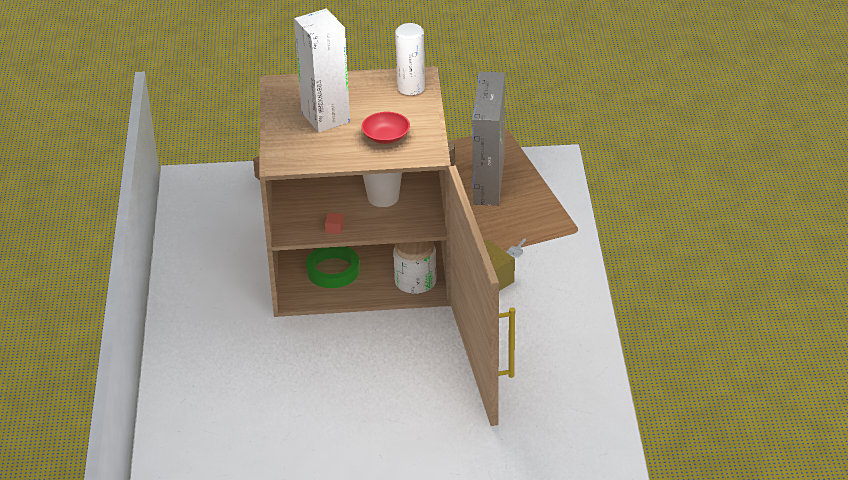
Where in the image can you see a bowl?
(385, 127)

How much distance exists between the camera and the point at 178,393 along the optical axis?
3246 mm

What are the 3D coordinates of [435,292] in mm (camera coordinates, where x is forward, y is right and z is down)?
(3432, 22, 101)

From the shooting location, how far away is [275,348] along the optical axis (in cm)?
333.4

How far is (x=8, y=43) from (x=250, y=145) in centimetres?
101.8

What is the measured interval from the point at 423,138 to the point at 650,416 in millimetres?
1418

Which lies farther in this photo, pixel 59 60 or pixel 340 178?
pixel 59 60

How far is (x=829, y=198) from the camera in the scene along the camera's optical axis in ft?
16.616

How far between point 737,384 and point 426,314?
1363 millimetres

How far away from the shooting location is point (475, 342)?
3188mm

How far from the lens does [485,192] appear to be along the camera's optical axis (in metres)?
3.631

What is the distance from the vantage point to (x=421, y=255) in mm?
3369

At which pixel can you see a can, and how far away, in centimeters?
(410, 59), 331.5 centimeters

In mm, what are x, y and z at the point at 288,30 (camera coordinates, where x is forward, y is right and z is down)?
(5811, -443, -685)

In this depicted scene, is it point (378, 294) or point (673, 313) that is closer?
point (378, 294)

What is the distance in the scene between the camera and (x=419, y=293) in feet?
11.255

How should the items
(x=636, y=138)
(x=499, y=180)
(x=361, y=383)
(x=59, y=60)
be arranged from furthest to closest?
1. (x=59, y=60)
2. (x=636, y=138)
3. (x=499, y=180)
4. (x=361, y=383)

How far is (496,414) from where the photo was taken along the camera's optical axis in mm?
3142

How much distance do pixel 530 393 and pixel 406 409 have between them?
22.8 cm
